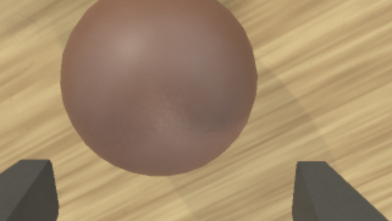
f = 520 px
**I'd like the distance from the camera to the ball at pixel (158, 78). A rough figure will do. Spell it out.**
one hundred forty-seven millimetres

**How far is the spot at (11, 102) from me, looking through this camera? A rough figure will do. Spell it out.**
two hundred twenty-five millimetres

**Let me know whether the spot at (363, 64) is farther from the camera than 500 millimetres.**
no

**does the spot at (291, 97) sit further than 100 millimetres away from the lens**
yes

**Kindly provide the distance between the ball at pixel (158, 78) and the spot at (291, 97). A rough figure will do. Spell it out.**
ninety millimetres

